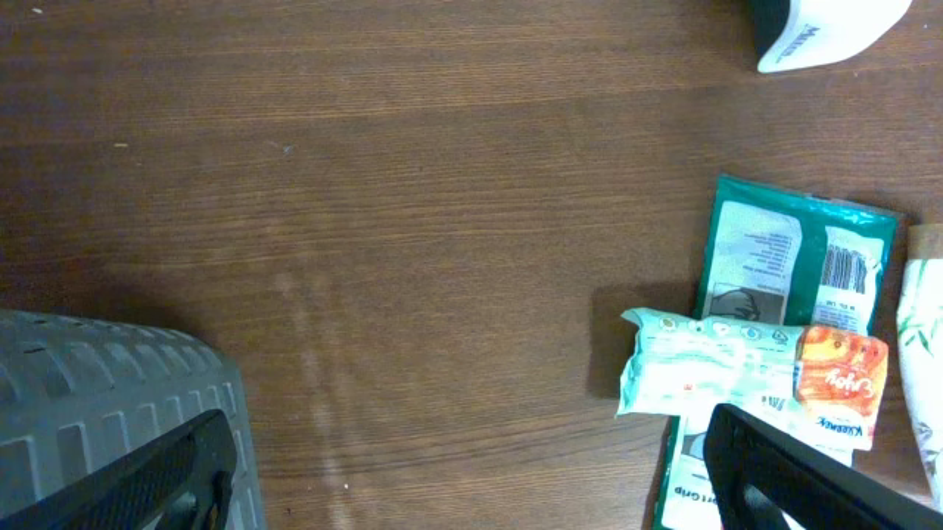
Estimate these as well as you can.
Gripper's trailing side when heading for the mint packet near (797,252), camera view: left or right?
Left
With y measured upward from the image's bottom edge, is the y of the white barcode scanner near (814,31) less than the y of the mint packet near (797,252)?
No
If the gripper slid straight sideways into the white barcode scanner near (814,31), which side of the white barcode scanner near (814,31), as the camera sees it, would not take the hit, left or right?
Right
